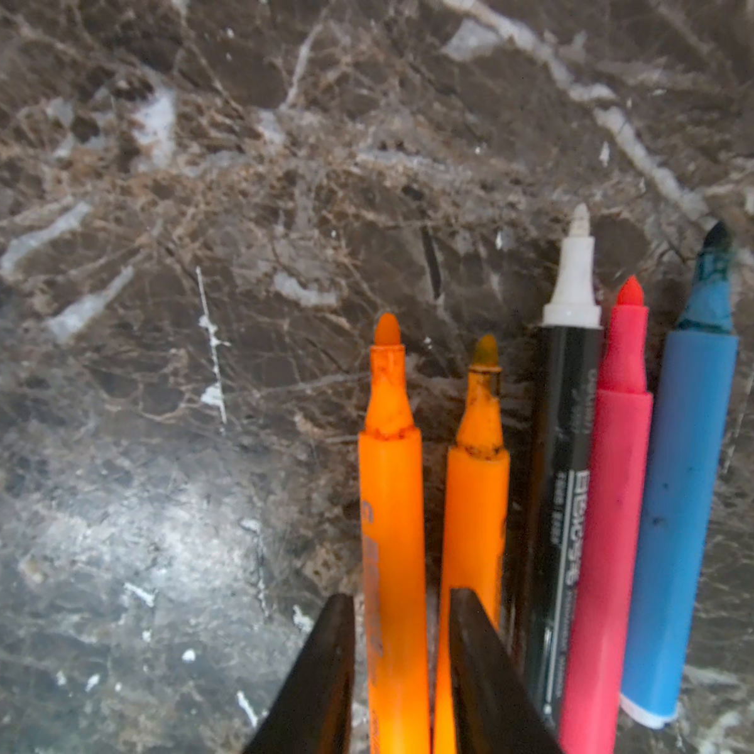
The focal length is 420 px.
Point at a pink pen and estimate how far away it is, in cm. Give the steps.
Location: (622, 399)
Opposite edges: (585, 513), (639, 519)
Apparent span = sqrt((639 - 585)^2 + (519 - 513)^2) = 54 px
Physical span ≈ 1.3 cm
Distance from the camera = focal length * physical span / apparent span = 420 * 1.3 / 54 = 10.1 cm
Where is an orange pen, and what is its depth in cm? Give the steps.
Location: (387, 446)
Opposite edges: (362, 534), (423, 532)
Apparent span = sqrt((423 - 362)^2 + (534 - 532)^2) = 61 px
Physical span ≈ 1.5 cm
Distance from the camera = focal length * physical span / apparent span = 420 * 1.5 / 61 = 10.3 cm
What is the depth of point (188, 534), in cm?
10.5
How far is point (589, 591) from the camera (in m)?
0.104
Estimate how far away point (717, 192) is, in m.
0.111
